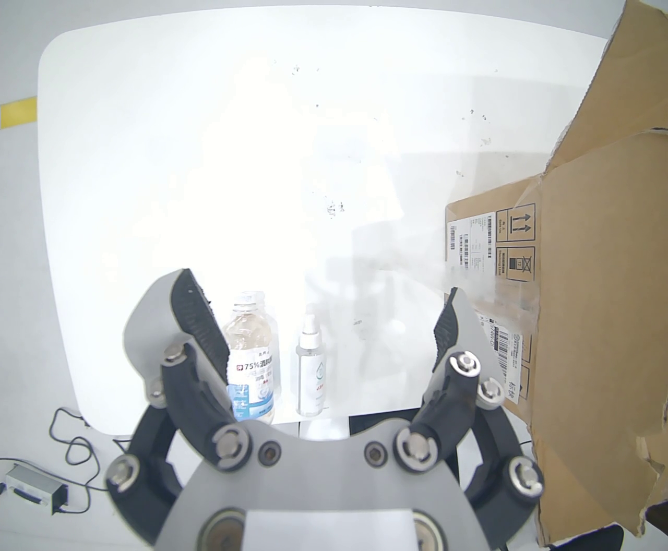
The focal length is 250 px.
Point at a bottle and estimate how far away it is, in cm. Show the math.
Location: (309, 350)
Edge pixels: (310, 313), (311, 416)
Size in pixels = √((311 - 310)² + (416 - 313)²) = 103 px
Real size ≈ 14.2 cm
Depth = focal length × real size / size in pixels = 250 × 14.2 / 103 = 34.5 cm
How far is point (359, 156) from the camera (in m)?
0.342
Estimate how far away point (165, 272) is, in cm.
33.9
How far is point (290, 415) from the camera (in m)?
0.374
